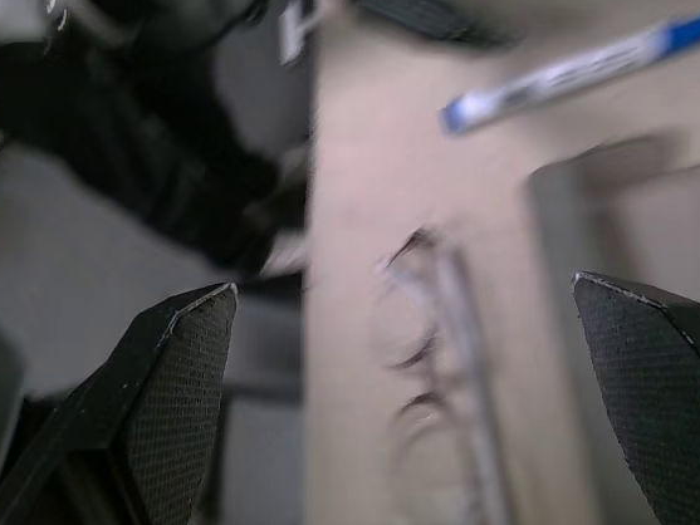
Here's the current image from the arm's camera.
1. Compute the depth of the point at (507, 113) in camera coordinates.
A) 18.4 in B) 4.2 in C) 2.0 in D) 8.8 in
D) 8.8 in
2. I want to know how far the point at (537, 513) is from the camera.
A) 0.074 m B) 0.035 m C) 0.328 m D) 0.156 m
D) 0.156 m
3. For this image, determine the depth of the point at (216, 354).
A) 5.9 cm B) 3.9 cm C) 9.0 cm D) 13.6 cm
C) 9.0 cm
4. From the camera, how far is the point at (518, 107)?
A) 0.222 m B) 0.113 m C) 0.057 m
A) 0.222 m
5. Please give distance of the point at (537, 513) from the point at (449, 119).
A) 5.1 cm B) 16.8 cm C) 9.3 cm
B) 16.8 cm
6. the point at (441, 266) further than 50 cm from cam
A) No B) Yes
A) No
